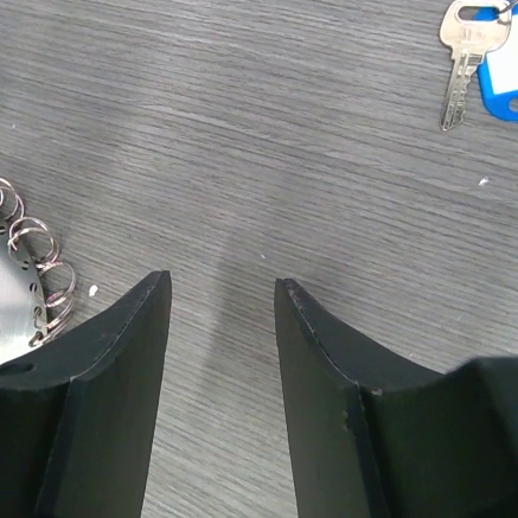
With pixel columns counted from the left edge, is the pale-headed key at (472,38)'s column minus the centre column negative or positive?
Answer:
positive
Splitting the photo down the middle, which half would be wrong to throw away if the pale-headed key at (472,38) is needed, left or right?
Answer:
right
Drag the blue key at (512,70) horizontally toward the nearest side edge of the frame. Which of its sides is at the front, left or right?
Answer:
right
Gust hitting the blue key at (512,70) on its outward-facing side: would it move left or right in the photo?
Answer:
left
